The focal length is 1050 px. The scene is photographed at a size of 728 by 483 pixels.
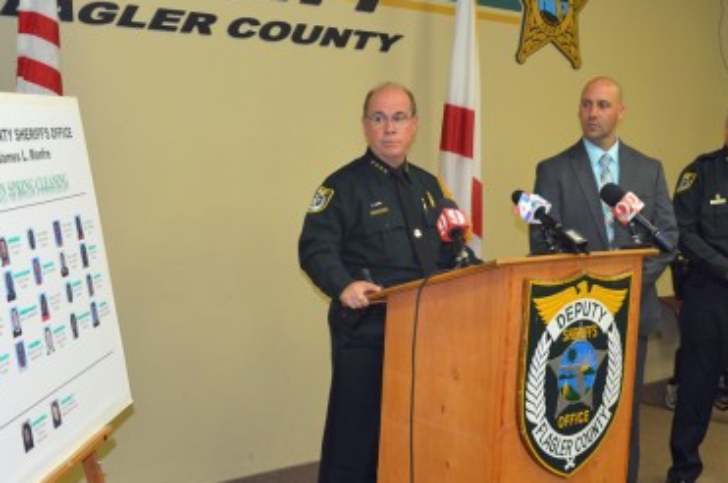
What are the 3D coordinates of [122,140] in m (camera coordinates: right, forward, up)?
(-0.89, 3.86, 0.37)

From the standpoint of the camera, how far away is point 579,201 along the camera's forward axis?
3986 millimetres

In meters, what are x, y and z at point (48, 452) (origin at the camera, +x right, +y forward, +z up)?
(-0.75, 2.52, -0.50)

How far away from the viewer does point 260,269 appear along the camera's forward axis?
4.36 metres

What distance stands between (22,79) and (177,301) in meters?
1.11

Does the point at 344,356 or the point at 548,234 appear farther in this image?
the point at 344,356

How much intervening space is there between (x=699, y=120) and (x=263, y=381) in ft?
11.9

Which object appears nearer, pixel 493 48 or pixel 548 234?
pixel 548 234

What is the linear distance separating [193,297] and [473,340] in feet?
5.50

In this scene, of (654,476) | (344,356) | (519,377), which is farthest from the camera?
(654,476)

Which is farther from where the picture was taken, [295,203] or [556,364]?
[295,203]

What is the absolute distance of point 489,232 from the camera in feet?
17.6

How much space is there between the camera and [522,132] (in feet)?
18.0

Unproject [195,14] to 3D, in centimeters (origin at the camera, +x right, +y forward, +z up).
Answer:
(-65, 401, 87)

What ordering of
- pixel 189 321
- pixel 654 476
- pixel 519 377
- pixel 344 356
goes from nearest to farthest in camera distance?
1. pixel 519 377
2. pixel 344 356
3. pixel 189 321
4. pixel 654 476

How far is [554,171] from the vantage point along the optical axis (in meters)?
4.05

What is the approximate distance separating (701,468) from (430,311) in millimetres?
2310

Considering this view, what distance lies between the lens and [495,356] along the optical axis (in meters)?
2.70

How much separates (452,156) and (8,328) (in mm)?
2663

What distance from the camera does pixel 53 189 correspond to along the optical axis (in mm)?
2690

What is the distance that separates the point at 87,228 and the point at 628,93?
160 inches

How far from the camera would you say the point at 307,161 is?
448cm

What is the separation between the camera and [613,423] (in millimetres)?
3065
